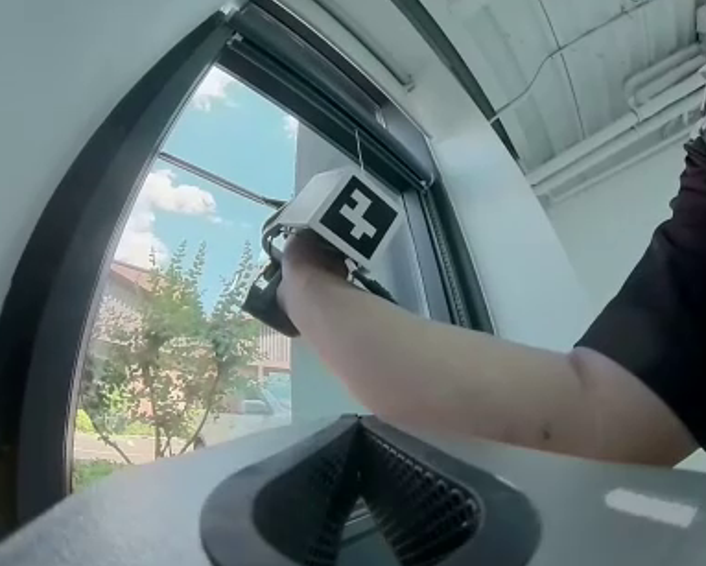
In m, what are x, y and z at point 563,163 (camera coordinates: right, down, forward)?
(1.481, -0.846, 1.599)

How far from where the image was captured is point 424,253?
0.751 m

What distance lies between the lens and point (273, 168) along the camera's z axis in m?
0.537

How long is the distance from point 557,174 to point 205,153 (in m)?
2.230

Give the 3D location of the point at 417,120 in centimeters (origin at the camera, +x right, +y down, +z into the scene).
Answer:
(22.5, -56.9, 88.1)

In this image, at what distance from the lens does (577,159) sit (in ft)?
5.093

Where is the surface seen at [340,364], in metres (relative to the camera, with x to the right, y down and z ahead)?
(-0.009, 0.058, 0.193)

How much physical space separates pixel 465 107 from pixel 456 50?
584 mm

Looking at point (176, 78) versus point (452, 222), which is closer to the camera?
point (176, 78)

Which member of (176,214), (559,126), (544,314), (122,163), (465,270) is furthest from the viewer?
(559,126)

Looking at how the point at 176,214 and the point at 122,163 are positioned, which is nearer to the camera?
the point at 122,163

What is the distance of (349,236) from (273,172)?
40.3 centimetres

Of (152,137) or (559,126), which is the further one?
(559,126)

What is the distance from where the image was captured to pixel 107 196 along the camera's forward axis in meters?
0.182

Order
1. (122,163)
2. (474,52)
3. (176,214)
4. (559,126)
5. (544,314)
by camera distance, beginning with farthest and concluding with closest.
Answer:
(559,126) → (474,52) → (544,314) → (176,214) → (122,163)

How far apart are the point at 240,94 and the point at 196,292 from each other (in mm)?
443

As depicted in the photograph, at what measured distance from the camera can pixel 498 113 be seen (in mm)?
1411

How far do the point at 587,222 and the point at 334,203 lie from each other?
2441 mm

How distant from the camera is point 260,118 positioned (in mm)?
537

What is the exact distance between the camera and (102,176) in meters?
0.179

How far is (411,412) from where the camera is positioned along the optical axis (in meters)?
0.153

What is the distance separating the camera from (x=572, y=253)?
5.922ft

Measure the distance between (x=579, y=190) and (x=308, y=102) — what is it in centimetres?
234.6
